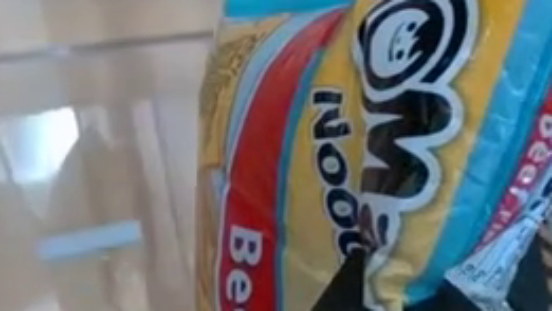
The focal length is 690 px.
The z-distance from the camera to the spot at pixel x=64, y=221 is 29.6 cm.
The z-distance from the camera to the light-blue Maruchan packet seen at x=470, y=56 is 8.7 cm.
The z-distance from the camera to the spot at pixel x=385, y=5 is 10.0 cm.
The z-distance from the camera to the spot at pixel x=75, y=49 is 30.4 cm.
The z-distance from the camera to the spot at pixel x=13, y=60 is 29.4 cm.
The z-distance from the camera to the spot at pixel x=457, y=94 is 8.8 cm.
